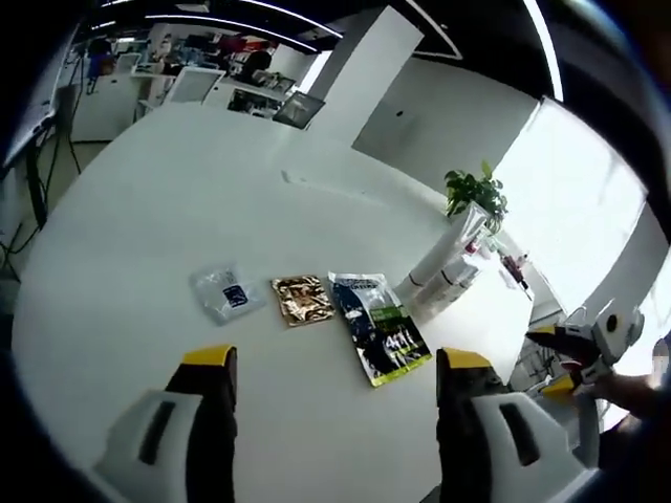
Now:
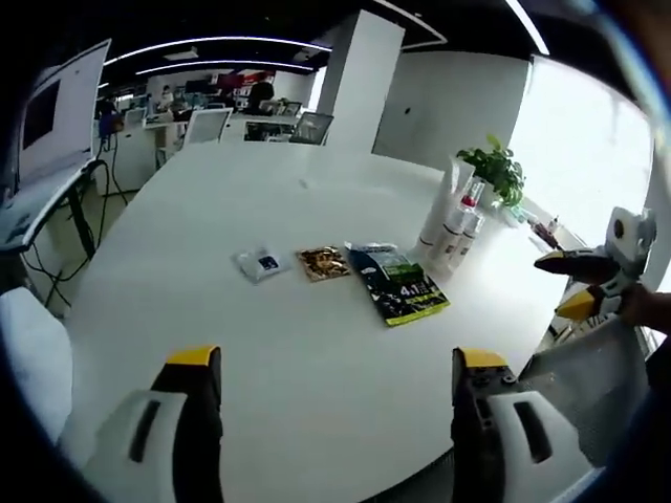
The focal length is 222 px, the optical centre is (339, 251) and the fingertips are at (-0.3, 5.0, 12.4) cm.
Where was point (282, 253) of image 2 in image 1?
[253, 282]
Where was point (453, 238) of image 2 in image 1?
[448, 287]
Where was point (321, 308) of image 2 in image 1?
[299, 365]
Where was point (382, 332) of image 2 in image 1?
[364, 394]
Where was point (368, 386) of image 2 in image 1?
[350, 454]
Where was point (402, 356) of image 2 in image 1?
[383, 420]
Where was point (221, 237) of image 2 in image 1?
[179, 244]
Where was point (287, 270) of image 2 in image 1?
[259, 308]
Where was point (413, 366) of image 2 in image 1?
[394, 429]
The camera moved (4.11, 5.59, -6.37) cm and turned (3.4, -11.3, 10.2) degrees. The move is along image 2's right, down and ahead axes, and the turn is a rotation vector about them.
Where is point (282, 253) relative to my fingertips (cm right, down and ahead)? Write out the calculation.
Match in image 1: (253, 282)
Lens distortion: small
Without the rotation = (253, 282) rotated by (-3.4, 11.3, -10.2) degrees = (307, 304)
Shift in y = 304 - 253 = 51 px
Pixels from centre = 304 - 251 = 53 px
Depth = (focal length * move down - pixels from centre * move ahead) / shift = (222 * 5.59 - 53 * (-6.37)) / 51 = (1240.98 - (-337.61)) / 51 = 1578.59 / 51 = 31.0 cm
Right of the camera: about -8.2 cm
Down from the camera: about 0.3 cm
Offset = (right, down, depth) - fingertips = (-8.2, 0.3, 31.0) - (-0.3, 5.0, 12.4) = (-7.9, -4.7, 18.6) cm
Between the fingers? no
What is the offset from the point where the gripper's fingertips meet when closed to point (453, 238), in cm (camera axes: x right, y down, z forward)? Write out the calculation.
Match in image 1: (448, 287)
Lens distortion: small
Without the rotation = (448, 287) rotated by (-3.4, 11.3, -10.2) degrees = (517, 279)
Shift in x = 517 - 453 = 64 px
Pixels from centre = 517 - 339 = 178 px
Depth = (focal length * move right - pixels from centre * move ahead) / shift = (222 * 4.11 - 178 * (-6.37)) / 64 = (912.42 - (-1133.86)) / 64 = 2046.28 / 64 = 32.0 cm
Right of the camera: about 18.2 cm
Down from the camera: about -2.1 cm
Offset = (right, down, depth) - fingertips = (18.2, -2.1, 32.0) - (-0.3, 5.0, 12.4) = (18.5, -7.1, 19.6) cm
Between the fingers? no
